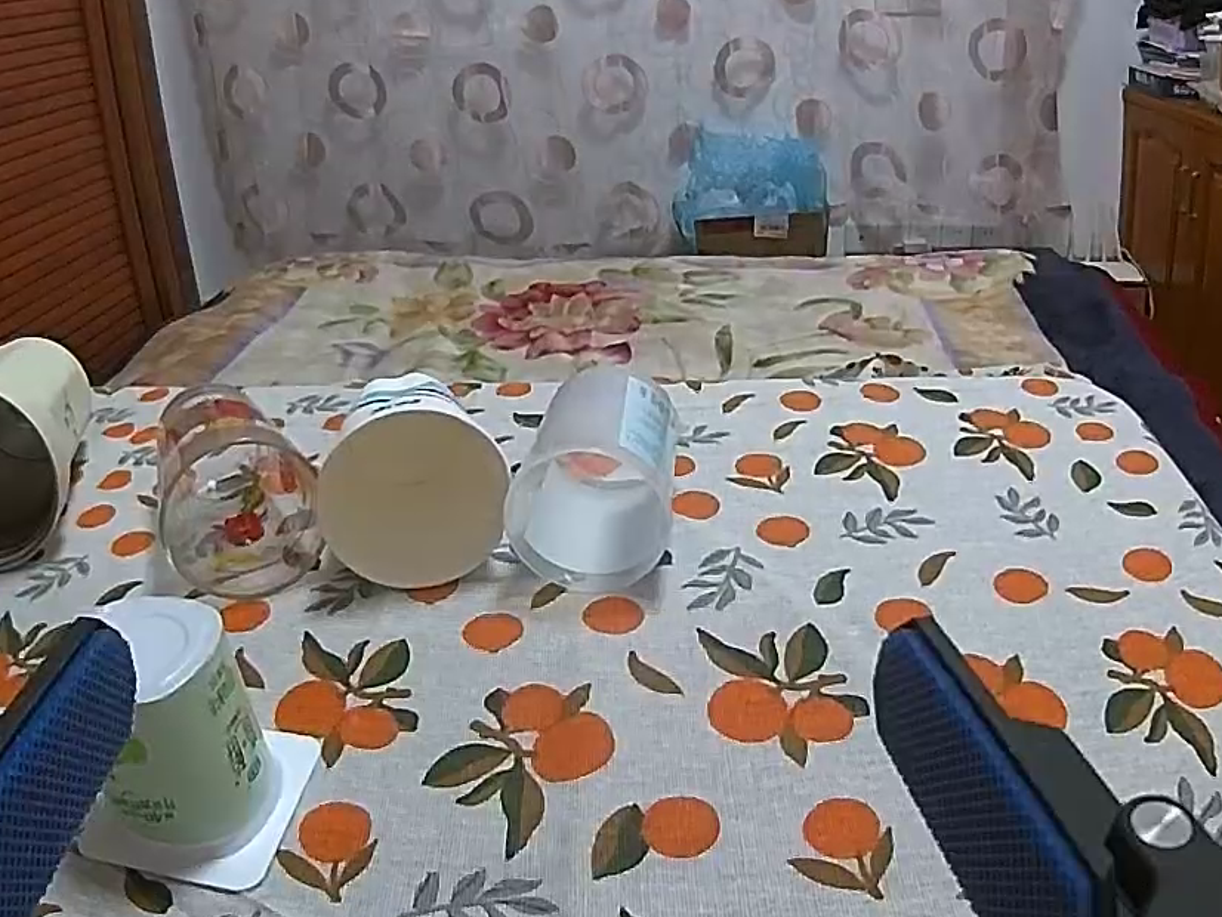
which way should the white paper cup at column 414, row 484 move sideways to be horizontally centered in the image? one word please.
Right

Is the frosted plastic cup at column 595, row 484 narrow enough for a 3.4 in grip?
Yes

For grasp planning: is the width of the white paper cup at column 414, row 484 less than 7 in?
Yes

